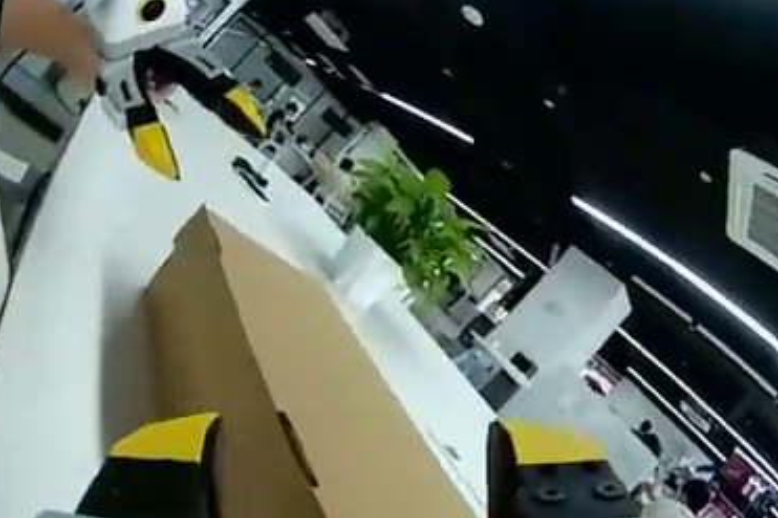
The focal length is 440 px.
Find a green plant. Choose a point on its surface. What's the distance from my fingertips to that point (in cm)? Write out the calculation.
Where the fingertips would meet: pixel (378, 404), depth ≈ 12.8 cm
Green plant: pixel (405, 214), depth ≈ 88.4 cm
Ahead = object depth − fingertip depth = 88.4 − 12.8 = 75.6 cm
Right of the fingertips ≈ 11.8 cm
Down from the fingertips ≈ -7.3 cm
Total distance = √(ahead² + right² + down²) = √(75.6² + 11.8² + (-7.3)²) = 76.9 cm
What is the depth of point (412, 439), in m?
0.27
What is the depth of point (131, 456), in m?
0.08
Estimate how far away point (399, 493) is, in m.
0.19
